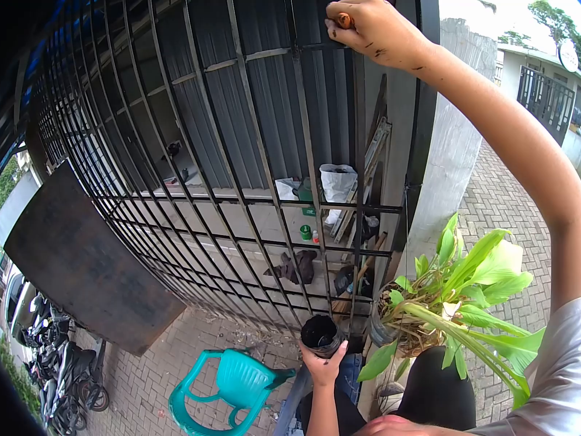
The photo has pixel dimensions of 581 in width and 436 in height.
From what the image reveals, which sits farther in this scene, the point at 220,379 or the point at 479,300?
the point at 220,379

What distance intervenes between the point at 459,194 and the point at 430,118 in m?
0.303

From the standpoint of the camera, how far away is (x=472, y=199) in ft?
7.044

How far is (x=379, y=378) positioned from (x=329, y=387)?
16.14 inches

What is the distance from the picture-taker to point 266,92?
1.785 meters

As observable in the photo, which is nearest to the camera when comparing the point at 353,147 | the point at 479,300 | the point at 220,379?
the point at 479,300

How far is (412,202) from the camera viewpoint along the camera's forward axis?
0.476 m

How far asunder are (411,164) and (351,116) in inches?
58.14

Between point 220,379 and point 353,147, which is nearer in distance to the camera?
point 220,379

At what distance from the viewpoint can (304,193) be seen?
219.0 centimetres

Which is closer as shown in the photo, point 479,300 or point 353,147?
point 479,300

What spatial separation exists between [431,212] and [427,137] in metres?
0.308

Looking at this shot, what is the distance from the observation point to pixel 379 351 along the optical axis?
0.457 metres

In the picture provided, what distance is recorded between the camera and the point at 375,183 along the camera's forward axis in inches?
76.76

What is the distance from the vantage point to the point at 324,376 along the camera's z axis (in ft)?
1.376

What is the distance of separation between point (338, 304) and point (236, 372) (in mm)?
892

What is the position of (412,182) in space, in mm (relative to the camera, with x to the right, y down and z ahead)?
(267, -81, 437)

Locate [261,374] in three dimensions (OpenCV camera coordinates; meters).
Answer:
(-0.228, 1.063, 1.247)

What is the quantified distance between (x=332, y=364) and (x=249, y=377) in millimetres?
1181

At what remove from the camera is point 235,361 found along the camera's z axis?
4.351ft

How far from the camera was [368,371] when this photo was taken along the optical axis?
1.390 ft

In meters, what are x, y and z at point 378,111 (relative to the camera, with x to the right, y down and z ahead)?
(0.661, -0.827, 1.485)

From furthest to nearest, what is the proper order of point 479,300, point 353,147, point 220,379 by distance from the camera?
point 353,147
point 220,379
point 479,300
